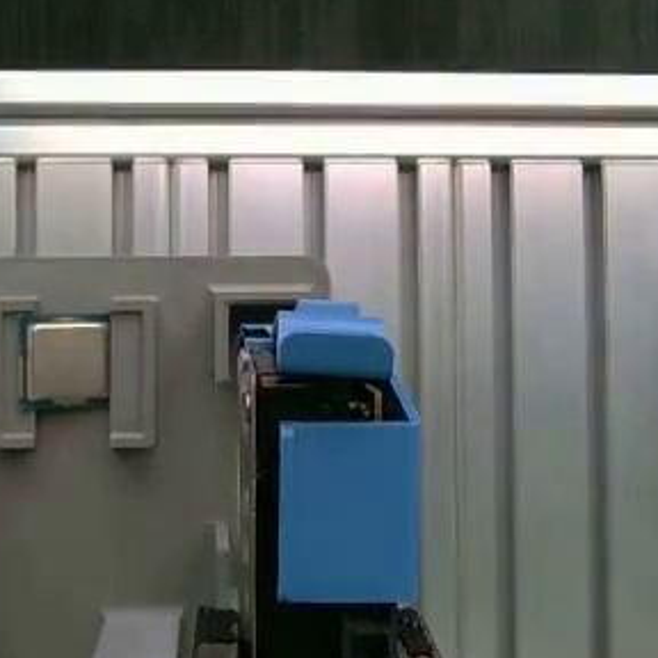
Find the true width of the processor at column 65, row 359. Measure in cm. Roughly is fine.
The processor at column 65, row 359: about 3 cm.
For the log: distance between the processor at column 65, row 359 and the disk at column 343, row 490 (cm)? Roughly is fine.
~25 cm
